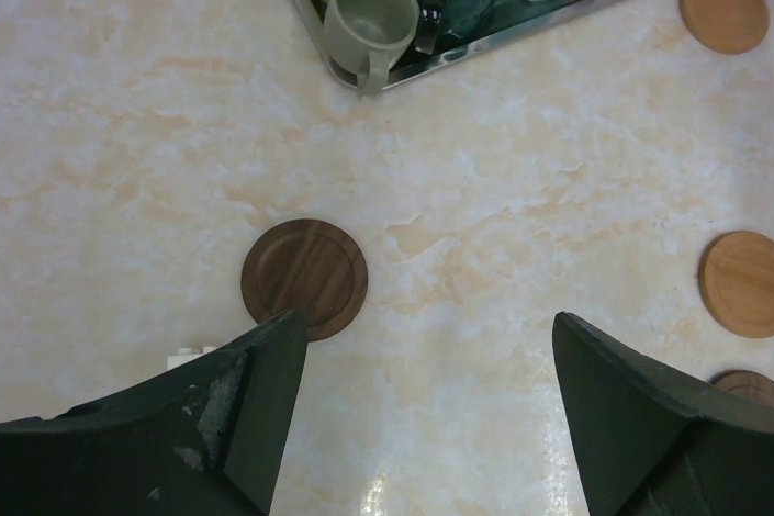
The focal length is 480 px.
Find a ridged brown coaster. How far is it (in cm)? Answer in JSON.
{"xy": [303, 273], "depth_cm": 34.4}
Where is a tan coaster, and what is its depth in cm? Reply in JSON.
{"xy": [749, 280], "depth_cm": 39.0}
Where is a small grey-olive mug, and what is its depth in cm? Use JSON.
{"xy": [374, 46], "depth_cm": 32.4}
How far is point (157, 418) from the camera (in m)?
0.069
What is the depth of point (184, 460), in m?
0.076
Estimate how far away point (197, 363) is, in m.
0.099
